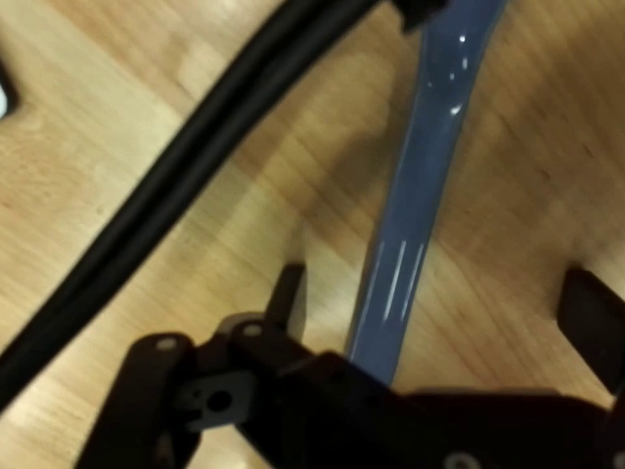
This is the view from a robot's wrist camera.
(1) Find the distance between the blue utensil handle at (412, 208) and the camera. (in cm) No need to be exact.
Solution: 14
(2) Estimate how far from the lens the surface at (488, 93) is. (in cm) No need to be exact.
Solution: 13
(3) distance camera the surface at (0, 132)
(in cm) No need to be exact.
Solution: 15
(4) camera to the surface at (488, 197) distance pls
(in cm) No need to be exact.
Solution: 15
(5) distance from camera to the surface at (292, 112), in cm? No need to be exact.
Solution: 14
(6) So how far away from us is the surface at (30, 131) in this picture, in cm? No need to be exact.
Solution: 15
(7) Work out how far the surface at (170, 240) is from the camera's viewpoint. (in cm) No need to be exact.
Solution: 16
(8) Is distance camera to the surface at (32, 395) smaller than 41cm? (Y/N)
Solution: Y
